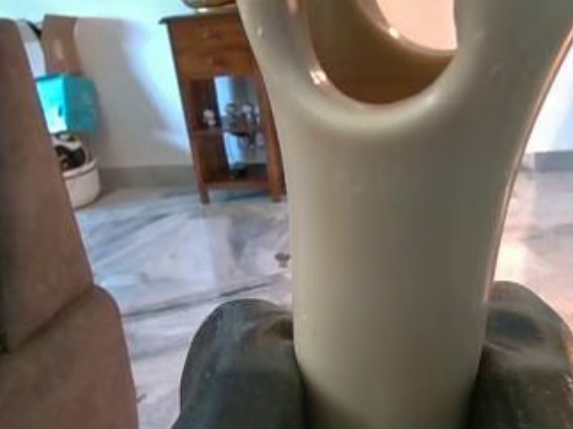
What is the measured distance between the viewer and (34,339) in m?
0.93

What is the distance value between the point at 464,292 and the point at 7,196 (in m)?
0.92

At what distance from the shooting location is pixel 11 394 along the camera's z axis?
2.861ft

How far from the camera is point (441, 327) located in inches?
2.77

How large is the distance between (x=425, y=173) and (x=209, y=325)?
4.6 cm

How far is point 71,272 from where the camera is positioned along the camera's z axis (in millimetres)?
1011

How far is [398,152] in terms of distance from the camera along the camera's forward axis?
62 millimetres

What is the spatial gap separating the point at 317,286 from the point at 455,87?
0.02 metres

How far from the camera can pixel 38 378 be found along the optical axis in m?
0.91

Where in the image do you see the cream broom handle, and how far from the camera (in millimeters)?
[400, 223], 65 millimeters

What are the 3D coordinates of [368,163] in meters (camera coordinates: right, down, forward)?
(0.007, -0.004, 0.063)

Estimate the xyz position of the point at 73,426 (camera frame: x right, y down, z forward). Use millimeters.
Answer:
(-288, 288, 966)

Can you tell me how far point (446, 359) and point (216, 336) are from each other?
0.03m

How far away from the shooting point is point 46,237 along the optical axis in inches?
37.76

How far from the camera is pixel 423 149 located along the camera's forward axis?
0.203 ft
